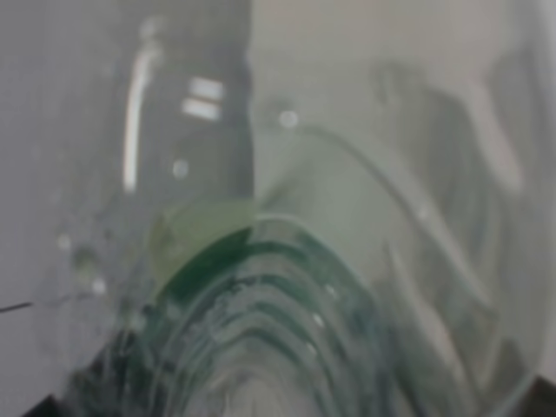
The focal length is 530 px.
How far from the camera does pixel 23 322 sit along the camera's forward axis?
42.0 centimetres

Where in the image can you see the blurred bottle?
[287, 261]

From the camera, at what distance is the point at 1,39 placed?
0.352 metres

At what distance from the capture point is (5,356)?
1.381 ft

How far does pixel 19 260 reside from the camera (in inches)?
15.91

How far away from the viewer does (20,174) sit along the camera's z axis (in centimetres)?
38.6

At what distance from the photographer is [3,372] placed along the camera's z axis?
0.422 meters

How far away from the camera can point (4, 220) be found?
39.1 centimetres
